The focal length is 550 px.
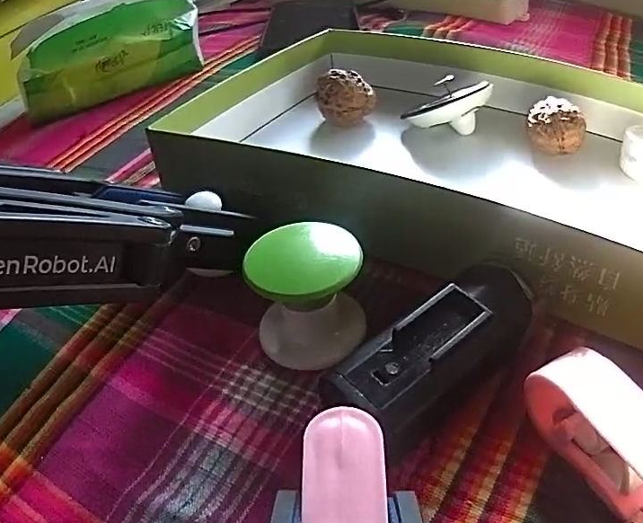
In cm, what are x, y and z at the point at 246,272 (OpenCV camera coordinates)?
(-2.0, 0.3, 15.0)

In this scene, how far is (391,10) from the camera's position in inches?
18.59

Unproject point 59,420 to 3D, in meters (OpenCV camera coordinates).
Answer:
(-0.083, 0.047, 0.155)

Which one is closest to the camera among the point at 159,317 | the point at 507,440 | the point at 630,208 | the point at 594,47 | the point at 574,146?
the point at 507,440

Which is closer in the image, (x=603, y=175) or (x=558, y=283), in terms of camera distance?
(x=558, y=283)

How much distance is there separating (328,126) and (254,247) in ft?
0.461

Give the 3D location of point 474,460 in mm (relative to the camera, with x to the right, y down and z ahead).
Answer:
(39, 50, 130)

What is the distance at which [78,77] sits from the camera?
0.352 m

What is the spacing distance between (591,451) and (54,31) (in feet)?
1.334

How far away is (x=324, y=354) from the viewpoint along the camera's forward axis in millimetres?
160

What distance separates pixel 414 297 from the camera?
0.583 feet

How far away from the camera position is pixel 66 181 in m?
0.174

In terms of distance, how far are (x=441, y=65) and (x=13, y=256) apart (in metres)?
0.250

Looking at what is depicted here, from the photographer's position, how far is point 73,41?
355mm

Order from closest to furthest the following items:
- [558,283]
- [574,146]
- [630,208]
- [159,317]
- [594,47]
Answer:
[558,283] → [159,317] → [630,208] → [574,146] → [594,47]

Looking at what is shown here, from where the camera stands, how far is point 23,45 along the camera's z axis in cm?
34.3

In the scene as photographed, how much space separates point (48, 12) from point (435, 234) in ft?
1.591

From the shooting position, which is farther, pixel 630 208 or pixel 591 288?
pixel 630 208

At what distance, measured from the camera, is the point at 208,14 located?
0.553m

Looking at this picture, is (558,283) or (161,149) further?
(161,149)

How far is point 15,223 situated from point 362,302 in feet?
0.373

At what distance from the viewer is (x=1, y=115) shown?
418 millimetres

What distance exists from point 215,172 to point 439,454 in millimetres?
135
